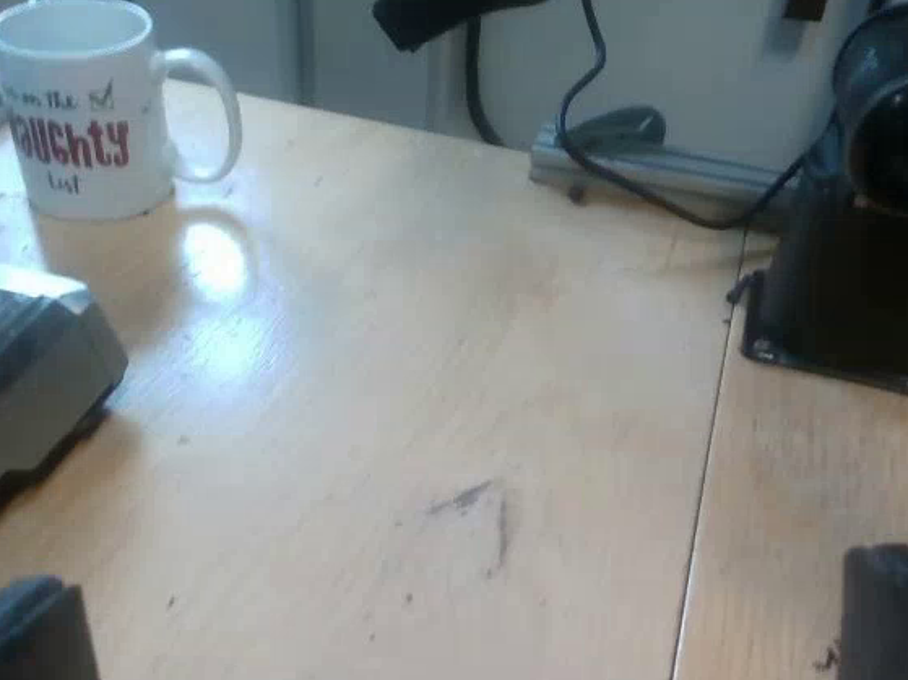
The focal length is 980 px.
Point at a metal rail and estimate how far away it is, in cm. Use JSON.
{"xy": [670, 166], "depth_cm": 58.8}
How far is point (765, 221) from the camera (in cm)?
57.5
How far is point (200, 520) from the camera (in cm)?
37.9
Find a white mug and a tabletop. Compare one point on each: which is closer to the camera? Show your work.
White mug: pixel (82, 107), depth ≈ 50.2 cm
Tabletop: pixel (702, 477), depth ≈ 41.2 cm
Depths: 41.2 < 50.2
Closer to the camera: tabletop
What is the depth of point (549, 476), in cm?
40.8
